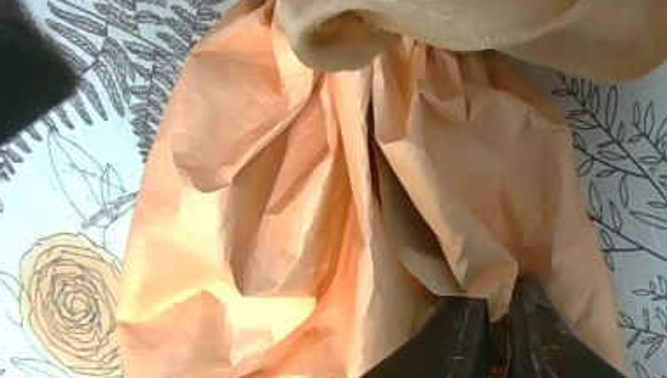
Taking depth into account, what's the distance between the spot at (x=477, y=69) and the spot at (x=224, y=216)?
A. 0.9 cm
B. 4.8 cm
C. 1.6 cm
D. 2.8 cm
B
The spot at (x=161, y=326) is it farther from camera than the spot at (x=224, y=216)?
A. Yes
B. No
A
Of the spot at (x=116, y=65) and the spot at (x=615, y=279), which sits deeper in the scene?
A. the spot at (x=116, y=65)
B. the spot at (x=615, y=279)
A
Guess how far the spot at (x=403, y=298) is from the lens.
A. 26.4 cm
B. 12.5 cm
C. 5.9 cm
B
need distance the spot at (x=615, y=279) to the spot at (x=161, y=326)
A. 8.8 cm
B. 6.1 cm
A
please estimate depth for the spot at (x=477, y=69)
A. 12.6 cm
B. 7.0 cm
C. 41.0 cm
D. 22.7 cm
A
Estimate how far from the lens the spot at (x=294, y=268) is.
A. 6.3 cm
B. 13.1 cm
B
